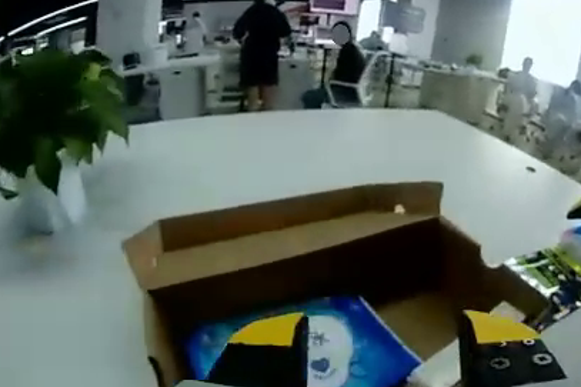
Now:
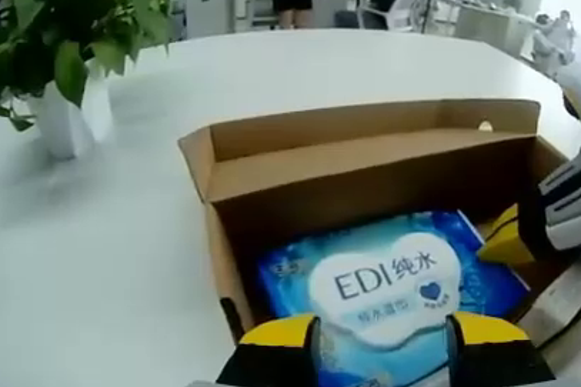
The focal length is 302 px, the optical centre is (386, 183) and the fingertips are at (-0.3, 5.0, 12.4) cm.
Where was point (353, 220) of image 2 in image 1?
[266, 304]
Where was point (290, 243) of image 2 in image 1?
[215, 322]
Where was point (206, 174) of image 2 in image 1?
[149, 265]
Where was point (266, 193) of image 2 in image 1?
[194, 282]
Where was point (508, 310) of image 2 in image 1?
[400, 381]
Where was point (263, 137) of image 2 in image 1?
[200, 231]
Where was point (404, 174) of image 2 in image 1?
[317, 261]
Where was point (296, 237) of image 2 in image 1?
[219, 317]
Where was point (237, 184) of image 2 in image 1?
[170, 276]
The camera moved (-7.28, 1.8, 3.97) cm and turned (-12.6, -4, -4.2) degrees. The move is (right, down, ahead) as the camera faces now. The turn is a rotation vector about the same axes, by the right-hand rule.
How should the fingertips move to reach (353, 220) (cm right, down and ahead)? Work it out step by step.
Match in image 1: (266, 304)
Lens distortion: too large to triangulate
Depth ≈ 21.3 cm
Right of the camera = (x − centre x) × depth / focal length = (353 − 386) × 21.3 / 302 = -2.3 cm
Down from the camera = (y − centre y) × depth / focal length = (220 − 183) × 21.3 / 302 = 2.6 cm
Offset = (right, down, depth) − fingertips = (-2.3, 2.6, 21.3) − (-0.3, 5.0, 12.4) = (-2.0, -2.4, 8.9) cm
Between the fingers? no
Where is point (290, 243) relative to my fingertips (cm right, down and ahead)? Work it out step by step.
Match in image 1: (215, 322)
Lens distortion: too large to triangulate
Depth ≈ 19.3 cm
Right of the camera ≈ -6.5 cm
Down from the camera ≈ 4.1 cm
Offset = (right, down, depth) − fingertips = (-6.5, 4.1, 19.3) − (-0.3, 5.0, 12.4) = (-6.2, -0.9, 6.9) cm
Between the fingers? no
